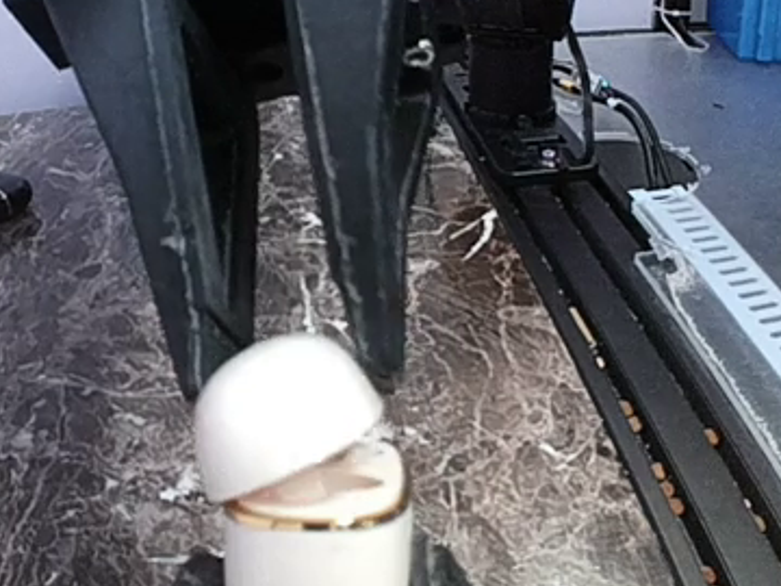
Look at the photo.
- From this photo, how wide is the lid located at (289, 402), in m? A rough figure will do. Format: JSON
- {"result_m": 0.02}
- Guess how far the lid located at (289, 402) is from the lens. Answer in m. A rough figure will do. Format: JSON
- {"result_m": 0.08}
